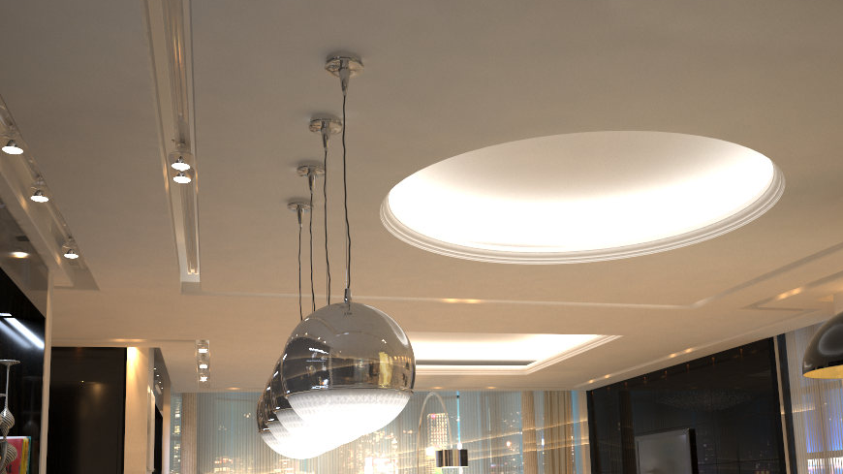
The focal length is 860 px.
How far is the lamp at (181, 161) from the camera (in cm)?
383.0
